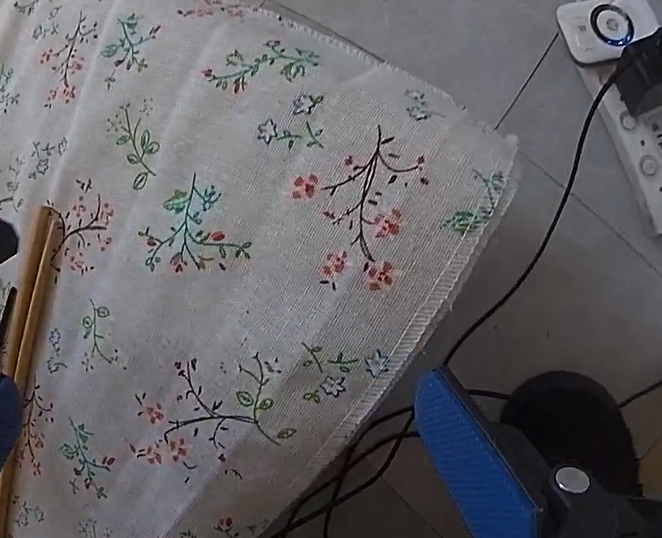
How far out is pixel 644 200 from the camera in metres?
0.361

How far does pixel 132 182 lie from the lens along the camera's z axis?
0.226 m

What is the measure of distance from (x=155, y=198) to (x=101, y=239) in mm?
39

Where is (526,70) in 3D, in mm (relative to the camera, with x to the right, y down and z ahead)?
(192, -178, 419)

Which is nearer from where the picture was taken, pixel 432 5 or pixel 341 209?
pixel 341 209

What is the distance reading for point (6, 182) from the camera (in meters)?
0.260

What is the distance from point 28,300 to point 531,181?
1.309 feet

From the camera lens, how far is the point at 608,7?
0.348m

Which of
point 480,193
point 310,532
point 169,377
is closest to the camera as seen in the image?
point 480,193

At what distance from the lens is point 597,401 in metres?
0.357

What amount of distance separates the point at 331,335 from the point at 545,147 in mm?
327

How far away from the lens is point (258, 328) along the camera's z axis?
19.4 centimetres

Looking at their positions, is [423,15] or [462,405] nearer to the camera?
[462,405]

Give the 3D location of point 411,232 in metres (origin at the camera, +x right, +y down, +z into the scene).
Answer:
(0.029, -0.013, 0.178)

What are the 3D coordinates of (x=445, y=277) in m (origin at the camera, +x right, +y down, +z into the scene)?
(0.041, 0.003, 0.176)

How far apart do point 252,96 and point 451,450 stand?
0.536 feet

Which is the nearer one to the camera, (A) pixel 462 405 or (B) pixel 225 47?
(A) pixel 462 405

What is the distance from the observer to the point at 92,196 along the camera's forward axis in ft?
0.763

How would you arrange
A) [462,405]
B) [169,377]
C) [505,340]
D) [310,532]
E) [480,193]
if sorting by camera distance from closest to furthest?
[462,405]
[480,193]
[169,377]
[505,340]
[310,532]

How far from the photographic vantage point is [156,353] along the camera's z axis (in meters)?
0.211

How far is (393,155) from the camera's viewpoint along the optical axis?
0.182 metres

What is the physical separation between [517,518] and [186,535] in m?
0.176

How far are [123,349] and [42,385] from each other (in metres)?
0.068
